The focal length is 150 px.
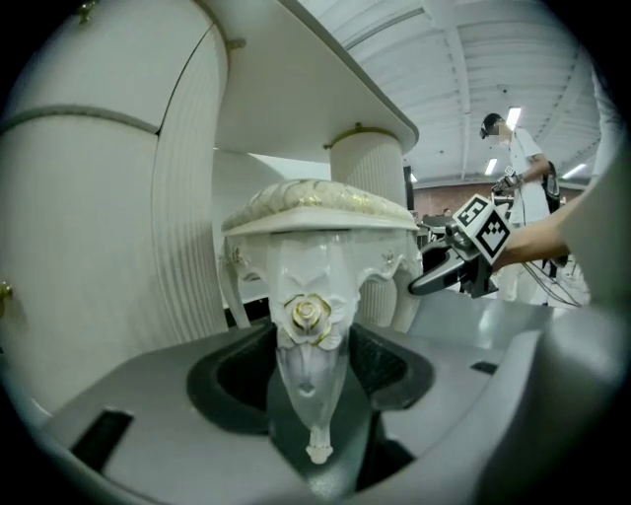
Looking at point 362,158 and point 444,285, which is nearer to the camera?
point 444,285

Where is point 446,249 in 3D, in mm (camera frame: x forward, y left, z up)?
(215, -236, 5)

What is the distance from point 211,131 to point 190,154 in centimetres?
7.0

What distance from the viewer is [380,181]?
414 mm

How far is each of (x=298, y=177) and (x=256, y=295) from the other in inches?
24.35

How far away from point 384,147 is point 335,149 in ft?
0.55

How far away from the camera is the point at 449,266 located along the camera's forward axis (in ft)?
0.59

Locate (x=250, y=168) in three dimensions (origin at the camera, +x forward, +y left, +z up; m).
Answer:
(0.559, 0.271, 0.359)

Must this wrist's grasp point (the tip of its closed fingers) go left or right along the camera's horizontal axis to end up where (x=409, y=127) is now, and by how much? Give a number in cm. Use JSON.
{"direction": "right", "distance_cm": 31.0}

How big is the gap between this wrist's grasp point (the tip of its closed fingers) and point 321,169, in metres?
0.89

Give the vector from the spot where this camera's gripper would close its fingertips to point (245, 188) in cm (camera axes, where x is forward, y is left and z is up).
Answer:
(45.0, 29.1, 31.6)

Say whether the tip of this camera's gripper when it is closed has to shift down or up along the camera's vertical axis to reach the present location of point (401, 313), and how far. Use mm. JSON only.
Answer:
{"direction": "down", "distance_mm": 46}

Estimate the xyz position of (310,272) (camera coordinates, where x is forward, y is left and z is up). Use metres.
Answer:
(0.082, 0.002, -0.012)

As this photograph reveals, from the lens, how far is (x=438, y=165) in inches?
125.53

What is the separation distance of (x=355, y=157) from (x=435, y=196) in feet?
19.08

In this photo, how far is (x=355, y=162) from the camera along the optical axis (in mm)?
426

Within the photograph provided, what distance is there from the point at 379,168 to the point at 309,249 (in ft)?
1.52

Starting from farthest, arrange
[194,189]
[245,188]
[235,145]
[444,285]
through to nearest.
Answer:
[245,188] > [235,145] > [444,285] > [194,189]

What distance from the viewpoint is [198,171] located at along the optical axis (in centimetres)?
13.6

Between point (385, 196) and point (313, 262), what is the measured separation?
0.44m

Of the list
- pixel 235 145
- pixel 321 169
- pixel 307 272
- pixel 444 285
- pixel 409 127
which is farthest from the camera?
pixel 321 169

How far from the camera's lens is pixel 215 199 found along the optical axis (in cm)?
48.7

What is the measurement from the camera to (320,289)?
8.2 cm

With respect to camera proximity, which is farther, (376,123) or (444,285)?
(376,123)

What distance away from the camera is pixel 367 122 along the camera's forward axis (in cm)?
36.3

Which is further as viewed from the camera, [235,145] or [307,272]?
[235,145]

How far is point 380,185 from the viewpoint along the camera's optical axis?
41.6 cm
